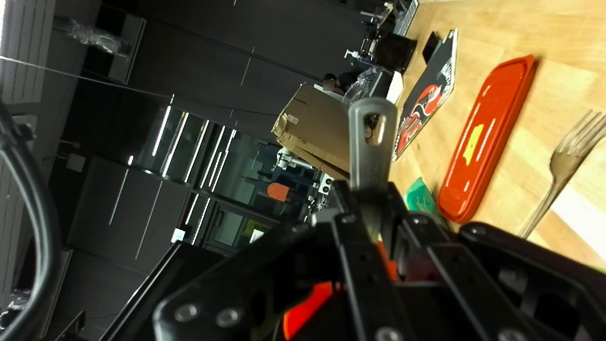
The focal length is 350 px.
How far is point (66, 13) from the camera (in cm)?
401.6
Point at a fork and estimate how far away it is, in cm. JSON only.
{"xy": [564, 166], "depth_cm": 32.5}
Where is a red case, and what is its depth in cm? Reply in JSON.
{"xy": [487, 142], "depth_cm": 45.9}
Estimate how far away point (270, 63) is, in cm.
485.6
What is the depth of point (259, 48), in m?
4.826
